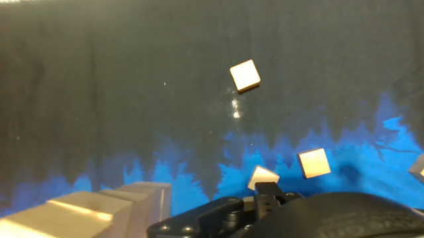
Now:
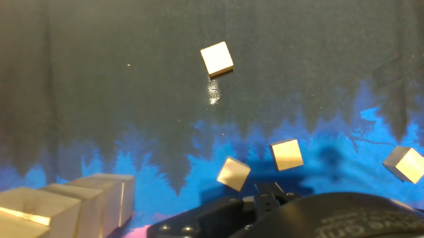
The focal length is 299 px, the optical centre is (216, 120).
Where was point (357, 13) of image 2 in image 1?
[376, 29]
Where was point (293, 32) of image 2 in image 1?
[315, 48]
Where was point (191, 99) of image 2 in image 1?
[222, 113]
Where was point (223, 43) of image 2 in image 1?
[250, 61]
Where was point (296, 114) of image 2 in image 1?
[321, 124]
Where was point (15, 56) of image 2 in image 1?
[65, 78]
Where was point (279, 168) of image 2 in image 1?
[307, 176]
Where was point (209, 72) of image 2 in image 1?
[238, 88]
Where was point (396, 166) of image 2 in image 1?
[421, 172]
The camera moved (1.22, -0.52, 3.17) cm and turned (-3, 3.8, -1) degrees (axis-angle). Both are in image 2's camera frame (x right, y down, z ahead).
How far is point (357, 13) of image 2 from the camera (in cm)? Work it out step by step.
Match in image 1: (376, 29)
Lens distortion: small
Without the rotation = (376, 29) rotated by (3, -3.8, 1) degrees = (355, 18)
Disparity in y = 18 - 13 = 5 px, too small to triangulate
Depth by eye ≈ 37.5 cm
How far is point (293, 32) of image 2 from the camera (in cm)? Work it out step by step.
Match in image 1: (315, 48)
Lens distortion: small
Without the rotation = (315, 48) rotated by (3, -3.8, 1) degrees = (296, 34)
Disparity in x = 296 - 293 = 3 px, too small to triangulate
Depth by eye ≈ 37.6 cm
